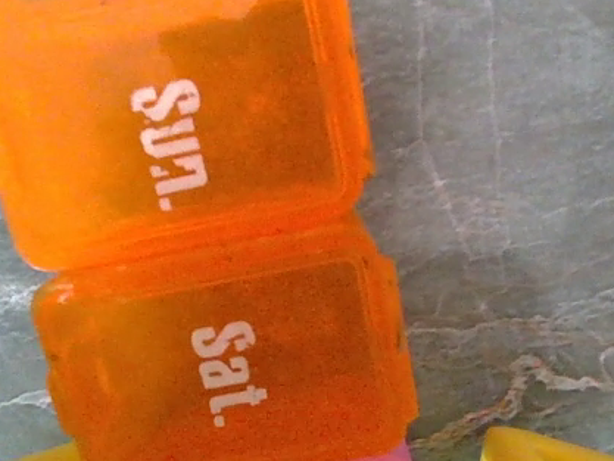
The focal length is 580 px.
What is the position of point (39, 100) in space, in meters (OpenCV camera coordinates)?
(-0.028, -0.014, 0.061)

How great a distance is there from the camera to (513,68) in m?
0.079

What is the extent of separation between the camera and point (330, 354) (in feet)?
0.218

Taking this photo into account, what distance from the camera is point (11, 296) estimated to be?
8.8 cm

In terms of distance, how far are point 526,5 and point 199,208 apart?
0.052 meters

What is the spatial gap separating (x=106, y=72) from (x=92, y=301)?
2.5cm

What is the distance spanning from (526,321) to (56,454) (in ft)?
0.232

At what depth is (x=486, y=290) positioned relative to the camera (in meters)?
0.087

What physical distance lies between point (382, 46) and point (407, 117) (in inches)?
0.40

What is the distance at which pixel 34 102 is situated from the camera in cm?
6.1

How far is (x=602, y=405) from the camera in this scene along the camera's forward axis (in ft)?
0.297

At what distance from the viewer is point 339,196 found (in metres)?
0.064

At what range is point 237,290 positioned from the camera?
0.212ft

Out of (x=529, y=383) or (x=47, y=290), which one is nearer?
(x=47, y=290)

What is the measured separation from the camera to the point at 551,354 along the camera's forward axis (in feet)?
0.291

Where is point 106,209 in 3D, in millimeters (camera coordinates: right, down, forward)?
(-22, -2, 64)

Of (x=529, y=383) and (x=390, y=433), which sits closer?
(x=390, y=433)

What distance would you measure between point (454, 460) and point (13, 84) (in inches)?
3.26

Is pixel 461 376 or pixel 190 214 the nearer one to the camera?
pixel 190 214

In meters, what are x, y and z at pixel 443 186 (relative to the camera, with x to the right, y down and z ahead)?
(0.020, -0.006, 0.083)

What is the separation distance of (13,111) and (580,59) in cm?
7.2
